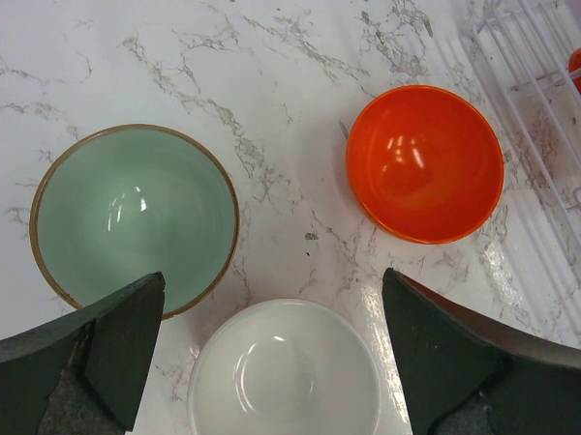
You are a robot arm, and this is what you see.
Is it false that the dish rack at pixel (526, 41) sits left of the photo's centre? Yes.
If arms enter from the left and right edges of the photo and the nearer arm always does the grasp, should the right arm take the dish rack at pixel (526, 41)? Yes.
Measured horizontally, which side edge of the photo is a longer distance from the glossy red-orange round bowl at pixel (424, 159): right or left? Left.
